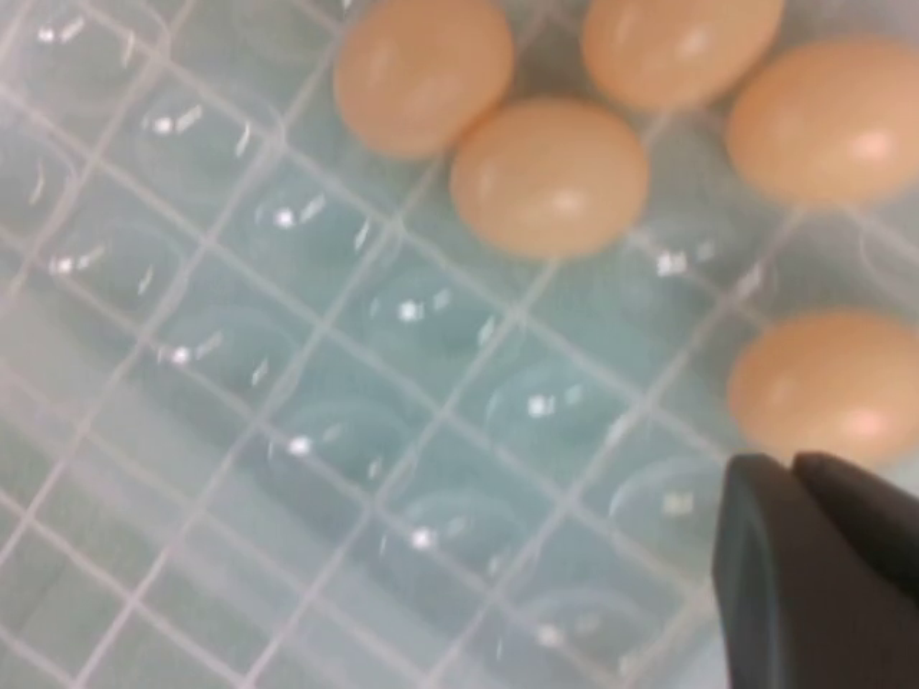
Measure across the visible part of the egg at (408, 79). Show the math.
Actual size: about 4.9 cm
Edge pixels: (333, 79), (510, 79)
Apparent size = 510 - 333 = 177 px
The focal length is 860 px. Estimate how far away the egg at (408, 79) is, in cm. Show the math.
Depth = focal length * actual size / apparent size = 860 * 4.9 / 177 = 23.8 cm
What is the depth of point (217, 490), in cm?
29.2
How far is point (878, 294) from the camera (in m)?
0.246
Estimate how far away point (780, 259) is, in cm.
25.1
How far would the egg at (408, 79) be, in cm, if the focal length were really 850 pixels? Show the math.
Depth = focal length * actual size / apparent size = 850 * 4.9 / 177 = 23.5 cm
